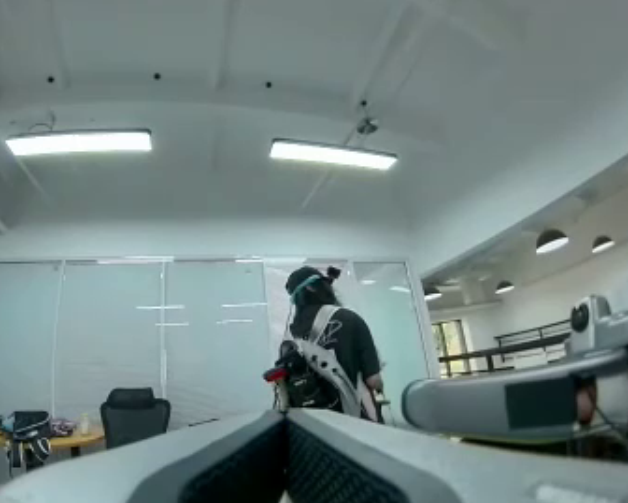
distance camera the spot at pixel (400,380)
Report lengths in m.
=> 2.94 metres from the camera.
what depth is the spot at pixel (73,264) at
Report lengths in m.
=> 2.17 metres.
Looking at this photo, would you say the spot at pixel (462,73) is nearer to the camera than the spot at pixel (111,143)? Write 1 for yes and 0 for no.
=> 0
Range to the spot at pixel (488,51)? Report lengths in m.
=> That's 2.31 metres.
